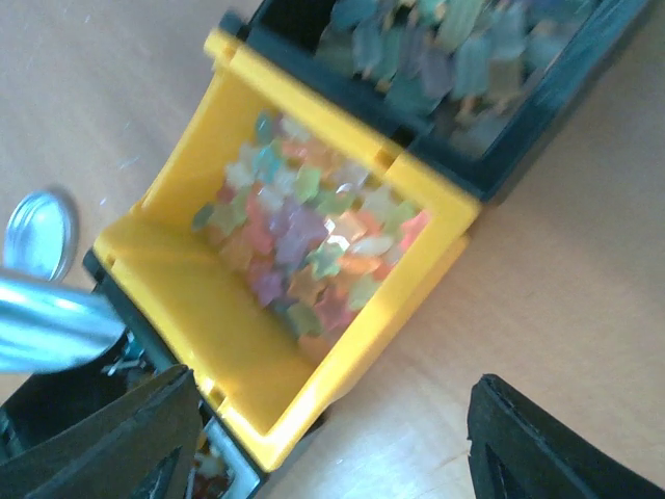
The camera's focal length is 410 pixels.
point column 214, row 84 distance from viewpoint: 0.222 metres
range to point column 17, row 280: 0.205 metres
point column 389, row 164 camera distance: 0.139 metres
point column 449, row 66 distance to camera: 0.198 metres
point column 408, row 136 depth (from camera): 0.133 metres
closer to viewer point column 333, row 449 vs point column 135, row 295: point column 135, row 295
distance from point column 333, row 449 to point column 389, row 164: 0.160 metres
